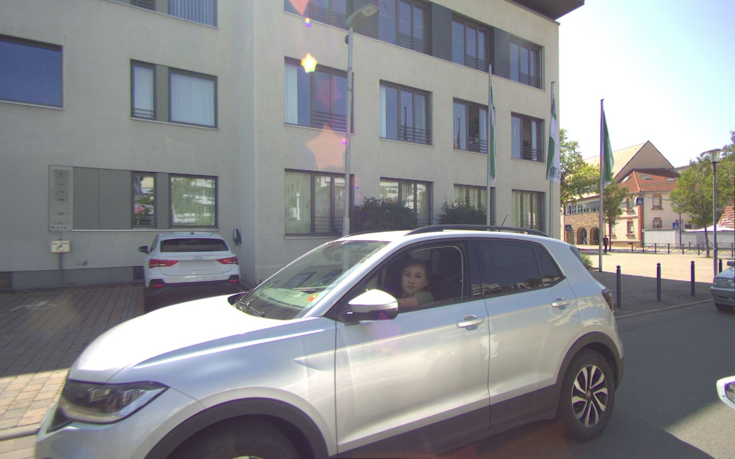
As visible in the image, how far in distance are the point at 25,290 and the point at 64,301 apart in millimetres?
2360

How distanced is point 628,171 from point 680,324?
60.9 metres

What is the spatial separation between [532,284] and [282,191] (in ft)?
32.8

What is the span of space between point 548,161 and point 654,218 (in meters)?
48.6

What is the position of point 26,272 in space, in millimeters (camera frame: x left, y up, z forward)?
(9323, -1041, 10235)

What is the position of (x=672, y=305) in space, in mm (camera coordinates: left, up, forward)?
(-6609, -1542, 8237)

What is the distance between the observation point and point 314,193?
1222 centimetres

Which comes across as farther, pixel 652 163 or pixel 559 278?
pixel 652 163

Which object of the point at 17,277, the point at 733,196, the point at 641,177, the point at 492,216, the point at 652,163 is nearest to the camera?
the point at 17,277

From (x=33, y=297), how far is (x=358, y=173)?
8885 mm

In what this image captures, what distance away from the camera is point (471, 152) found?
15.2m

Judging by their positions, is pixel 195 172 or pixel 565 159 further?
pixel 565 159

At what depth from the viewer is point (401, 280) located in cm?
359

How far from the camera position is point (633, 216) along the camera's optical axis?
2015 inches

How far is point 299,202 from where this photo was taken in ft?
39.3

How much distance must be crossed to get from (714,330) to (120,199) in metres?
14.2

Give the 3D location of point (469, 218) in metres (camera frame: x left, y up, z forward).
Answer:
(-3.32, 0.43, 12.53)

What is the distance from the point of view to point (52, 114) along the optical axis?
34.3ft

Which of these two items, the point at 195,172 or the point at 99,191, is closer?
the point at 99,191

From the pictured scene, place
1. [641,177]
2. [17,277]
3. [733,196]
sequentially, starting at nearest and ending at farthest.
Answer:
[17,277], [733,196], [641,177]

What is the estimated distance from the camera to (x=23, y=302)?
26.3 ft

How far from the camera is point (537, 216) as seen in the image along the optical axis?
17761 millimetres

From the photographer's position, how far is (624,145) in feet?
200
